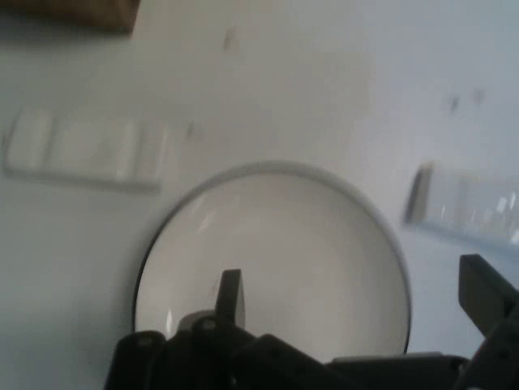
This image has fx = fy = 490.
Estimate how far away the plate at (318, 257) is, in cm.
35.4
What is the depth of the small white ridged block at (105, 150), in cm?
34.7
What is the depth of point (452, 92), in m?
0.387
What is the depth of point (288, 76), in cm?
38.0
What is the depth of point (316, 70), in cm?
38.2
